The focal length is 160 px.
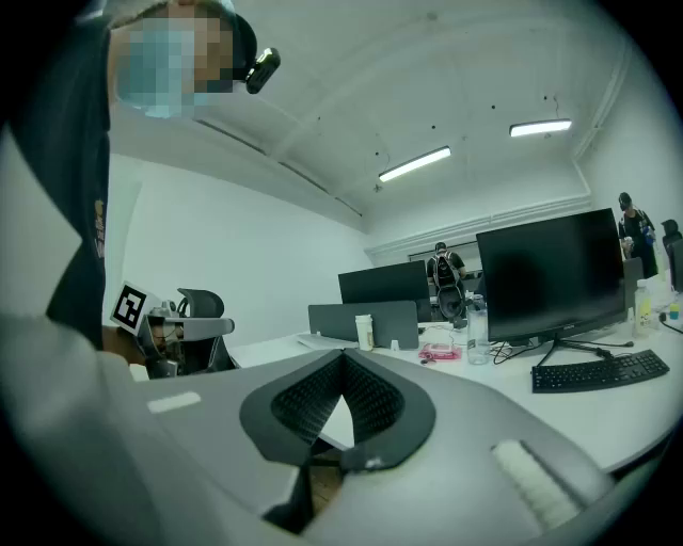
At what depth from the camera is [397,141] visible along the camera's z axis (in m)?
2.14

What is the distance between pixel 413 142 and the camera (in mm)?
2120

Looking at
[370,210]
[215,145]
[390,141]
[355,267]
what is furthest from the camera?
[370,210]

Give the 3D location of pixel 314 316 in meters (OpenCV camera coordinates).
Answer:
(-0.212, 0.336, 1.150)

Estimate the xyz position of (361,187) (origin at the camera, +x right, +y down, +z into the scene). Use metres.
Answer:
(0.401, -1.853, 3.325)

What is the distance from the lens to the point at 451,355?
0.54 m

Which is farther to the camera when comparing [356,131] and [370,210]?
[370,210]

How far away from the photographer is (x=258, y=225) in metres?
1.91

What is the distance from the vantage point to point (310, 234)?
2.57m

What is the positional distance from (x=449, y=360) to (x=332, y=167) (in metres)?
3.30

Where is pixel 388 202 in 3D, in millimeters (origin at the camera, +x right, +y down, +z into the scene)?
(1113, -1668, 3661)

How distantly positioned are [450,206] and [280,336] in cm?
367.4

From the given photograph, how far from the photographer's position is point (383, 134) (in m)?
2.04

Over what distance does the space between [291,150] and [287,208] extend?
104.6 cm

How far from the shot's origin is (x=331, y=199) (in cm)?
334.2

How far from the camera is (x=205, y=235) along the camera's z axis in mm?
1385

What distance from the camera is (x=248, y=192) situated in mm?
1871

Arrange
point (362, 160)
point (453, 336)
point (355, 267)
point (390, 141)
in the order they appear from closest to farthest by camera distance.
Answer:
point (453, 336)
point (390, 141)
point (362, 160)
point (355, 267)

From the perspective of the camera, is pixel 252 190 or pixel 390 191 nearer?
pixel 252 190

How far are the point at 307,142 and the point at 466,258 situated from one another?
3.54m

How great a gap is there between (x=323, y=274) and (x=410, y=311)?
196.2cm

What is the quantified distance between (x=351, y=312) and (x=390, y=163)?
9.712 feet
